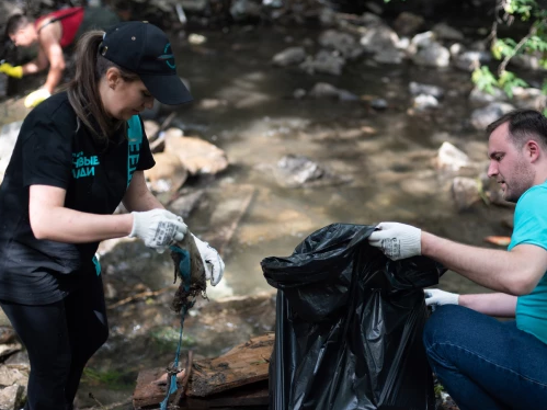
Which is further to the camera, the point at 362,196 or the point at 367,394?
the point at 362,196

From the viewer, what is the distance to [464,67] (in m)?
8.76

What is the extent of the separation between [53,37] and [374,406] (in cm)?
479

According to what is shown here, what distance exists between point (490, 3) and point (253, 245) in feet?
29.2

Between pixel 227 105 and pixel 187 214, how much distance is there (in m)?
2.54

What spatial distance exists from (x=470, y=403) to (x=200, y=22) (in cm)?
921

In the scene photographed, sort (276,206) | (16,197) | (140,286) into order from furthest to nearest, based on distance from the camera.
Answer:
(276,206) > (140,286) > (16,197)

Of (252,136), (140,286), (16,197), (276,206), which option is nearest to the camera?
(16,197)

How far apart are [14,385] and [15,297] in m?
1.05

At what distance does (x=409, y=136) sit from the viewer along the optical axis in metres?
6.70

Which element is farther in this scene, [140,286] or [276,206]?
[276,206]

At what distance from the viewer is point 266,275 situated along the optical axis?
2124 mm

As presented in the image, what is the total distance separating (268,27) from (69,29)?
4.97 meters

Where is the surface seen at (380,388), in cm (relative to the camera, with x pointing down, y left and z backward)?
(58, -34, -214)

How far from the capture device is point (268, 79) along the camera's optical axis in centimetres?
829

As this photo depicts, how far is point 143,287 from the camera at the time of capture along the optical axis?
4293 millimetres

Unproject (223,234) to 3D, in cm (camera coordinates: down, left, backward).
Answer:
(21, 36, -491)

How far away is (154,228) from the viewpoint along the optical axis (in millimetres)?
2023

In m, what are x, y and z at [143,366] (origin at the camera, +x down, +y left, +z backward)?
(0.86, 0.69, -3.65)

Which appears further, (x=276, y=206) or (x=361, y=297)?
(x=276, y=206)

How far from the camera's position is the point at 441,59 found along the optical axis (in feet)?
29.3

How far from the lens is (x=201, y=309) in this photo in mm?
4119

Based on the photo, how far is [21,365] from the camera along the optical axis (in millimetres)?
3387
